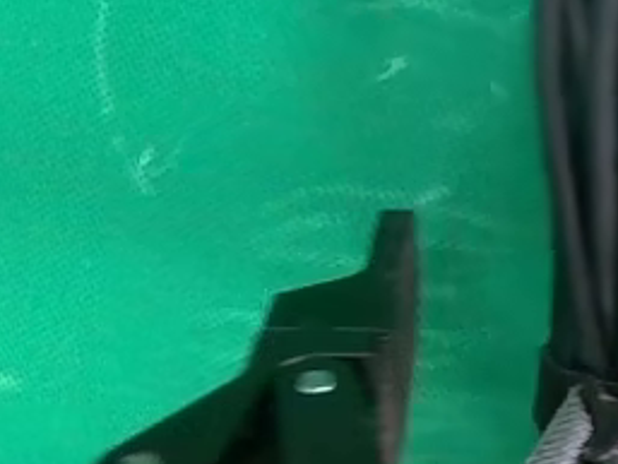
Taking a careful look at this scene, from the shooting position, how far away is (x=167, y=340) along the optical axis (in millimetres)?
195

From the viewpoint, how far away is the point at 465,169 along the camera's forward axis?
171 mm

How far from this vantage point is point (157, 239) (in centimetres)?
19.2

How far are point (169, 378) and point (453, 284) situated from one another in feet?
0.182

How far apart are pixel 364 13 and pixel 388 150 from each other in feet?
0.074

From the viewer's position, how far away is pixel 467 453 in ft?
0.595

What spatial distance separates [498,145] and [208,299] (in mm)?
59

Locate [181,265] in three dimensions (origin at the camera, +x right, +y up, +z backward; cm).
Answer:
(-2.1, -0.6, -19.1)

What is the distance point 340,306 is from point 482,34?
56 millimetres

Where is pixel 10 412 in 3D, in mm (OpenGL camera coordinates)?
(-54, -34, -209)

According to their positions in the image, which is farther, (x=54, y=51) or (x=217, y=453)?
(x=54, y=51)

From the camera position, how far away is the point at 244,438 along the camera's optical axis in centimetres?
11.7

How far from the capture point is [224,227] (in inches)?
7.37

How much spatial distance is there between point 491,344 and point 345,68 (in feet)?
0.172

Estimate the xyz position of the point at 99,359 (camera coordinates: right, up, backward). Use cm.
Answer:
(-3.7, -2.3, -20.0)

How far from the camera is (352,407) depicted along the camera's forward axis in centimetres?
11.4

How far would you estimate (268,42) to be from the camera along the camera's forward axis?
0.584 ft

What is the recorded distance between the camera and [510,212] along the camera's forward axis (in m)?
0.170

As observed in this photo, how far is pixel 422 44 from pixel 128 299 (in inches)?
2.77
